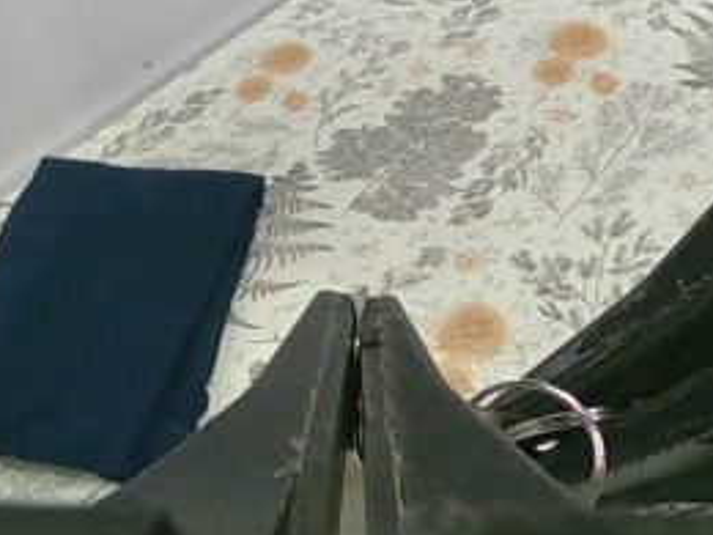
distant one of the surface at (442,456), the surface at (670,6)	The surface at (670,6).
the surface at (541,352) camera depth	59.6 cm.
the surface at (308,415) distance from viewpoint	10.1 cm.
the surface at (69,179) observed depth	69.9 cm.
